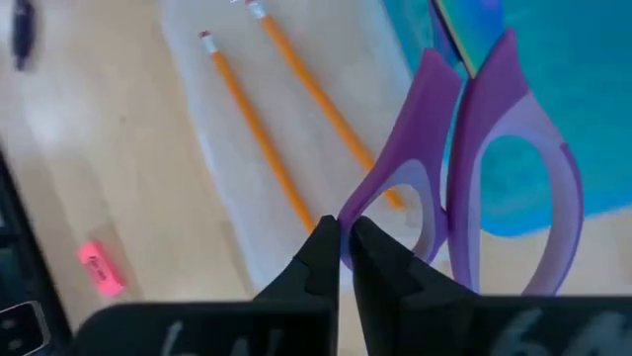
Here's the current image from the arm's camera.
How long is the tiny pink eraser at (104, 273), in millimetres? Reply in plain English.
=> I'd guess 52 millimeters.
How far is the tiny pink eraser at (104, 273) away from the purple scissors at (501, 112), in millimetres? Reply in plain English.
=> They're about 313 millimeters apart.
What's the camera depth reading for the dark pen at (25, 45), in millimetres? Reply in plain English.
=> It's roughly 285 millimeters from the lens.
Compute the depth of the purple scissors at (501, 112) in camera coordinates. Measure in millimetres. Reply in plain English.
=> It's roughly 85 millimeters from the lens.
